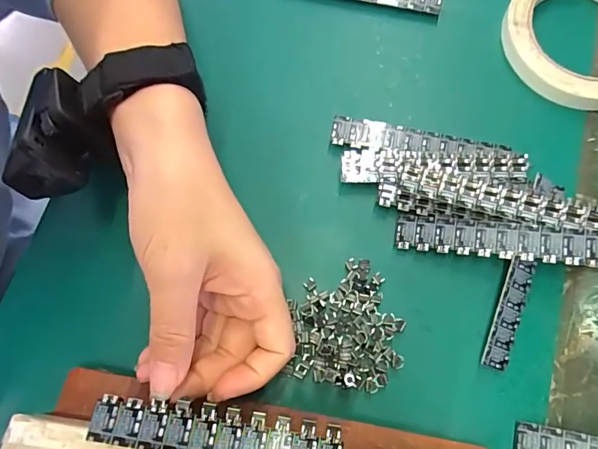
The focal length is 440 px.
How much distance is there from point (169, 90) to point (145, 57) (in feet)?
0.072

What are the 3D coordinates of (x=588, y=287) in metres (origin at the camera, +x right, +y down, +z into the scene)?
(0.168, 0.037, 0.238)

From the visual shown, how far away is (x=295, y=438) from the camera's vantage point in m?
0.184

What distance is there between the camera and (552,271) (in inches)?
9.48

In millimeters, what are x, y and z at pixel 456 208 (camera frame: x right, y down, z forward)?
(90, -8, 242)

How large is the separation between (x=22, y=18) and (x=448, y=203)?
32.0 centimetres

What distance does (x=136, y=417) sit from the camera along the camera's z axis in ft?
0.631

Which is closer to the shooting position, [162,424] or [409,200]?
[162,424]

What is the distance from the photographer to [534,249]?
0.223 m

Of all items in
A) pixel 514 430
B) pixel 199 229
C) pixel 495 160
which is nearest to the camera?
pixel 199 229

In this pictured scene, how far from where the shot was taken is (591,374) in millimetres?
223

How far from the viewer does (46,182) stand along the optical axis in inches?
8.78

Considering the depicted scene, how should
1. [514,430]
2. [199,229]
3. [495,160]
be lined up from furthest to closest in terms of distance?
[495,160] > [514,430] > [199,229]

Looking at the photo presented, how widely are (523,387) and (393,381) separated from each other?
70mm

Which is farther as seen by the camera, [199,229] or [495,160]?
[495,160]

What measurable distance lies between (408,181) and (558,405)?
0.147 m

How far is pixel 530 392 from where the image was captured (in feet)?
0.722

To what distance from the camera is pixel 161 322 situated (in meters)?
0.190

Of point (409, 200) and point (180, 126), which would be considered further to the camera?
point (409, 200)

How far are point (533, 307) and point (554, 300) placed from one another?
0.016 m

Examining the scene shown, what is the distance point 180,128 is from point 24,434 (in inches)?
5.81

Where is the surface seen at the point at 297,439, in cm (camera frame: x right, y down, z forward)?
(0.0, 9.3, 18.4)

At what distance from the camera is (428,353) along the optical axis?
22.6cm
